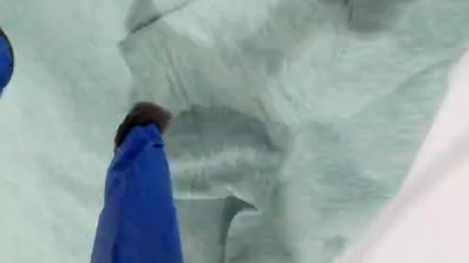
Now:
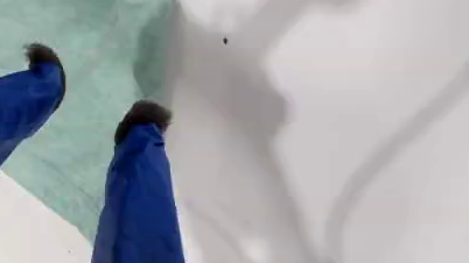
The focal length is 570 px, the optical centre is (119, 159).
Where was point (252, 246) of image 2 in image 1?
out of view
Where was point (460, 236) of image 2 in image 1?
out of view
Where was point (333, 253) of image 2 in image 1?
out of view
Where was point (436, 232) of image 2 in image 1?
out of view
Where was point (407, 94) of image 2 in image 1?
out of view
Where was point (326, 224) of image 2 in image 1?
out of view
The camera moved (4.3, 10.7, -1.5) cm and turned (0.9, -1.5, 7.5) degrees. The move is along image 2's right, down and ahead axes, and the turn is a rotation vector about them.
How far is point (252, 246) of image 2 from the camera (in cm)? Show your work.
Match in image 1: out of view, so can't triangulate
Depth by eye ≈ 27.6 cm
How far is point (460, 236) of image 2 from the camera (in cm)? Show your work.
Match in image 1: out of view, so can't triangulate
Depth by eye ≈ 23.1 cm
